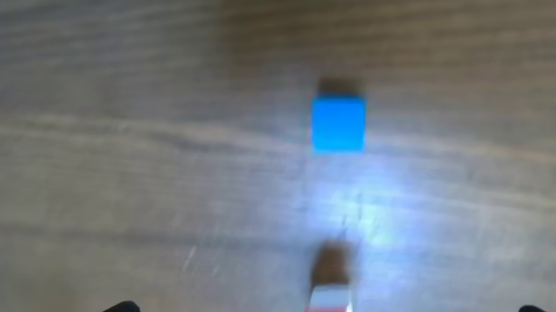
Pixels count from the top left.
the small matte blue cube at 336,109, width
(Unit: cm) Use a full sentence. Width-wise, the small matte blue cube at 336,109 comes in at 2.7 cm.
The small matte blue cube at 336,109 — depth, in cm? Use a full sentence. From where the picture was taken, the small matte blue cube at 336,109 is about 19.7 cm away.
